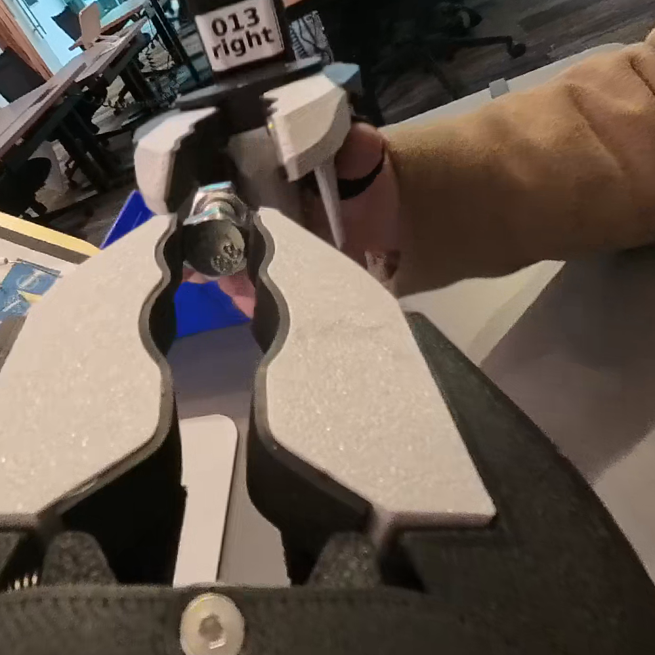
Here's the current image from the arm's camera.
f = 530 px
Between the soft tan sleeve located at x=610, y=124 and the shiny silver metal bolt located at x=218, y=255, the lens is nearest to the shiny silver metal bolt.
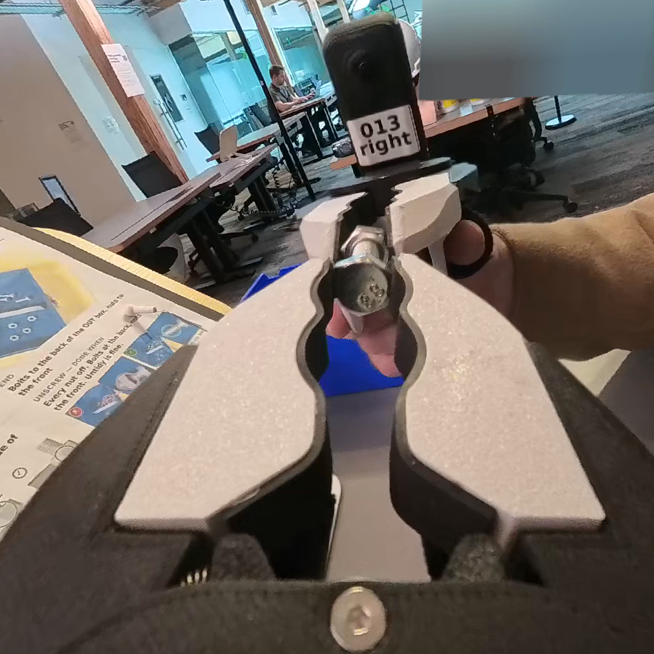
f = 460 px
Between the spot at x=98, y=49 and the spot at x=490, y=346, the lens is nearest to the spot at x=490, y=346.
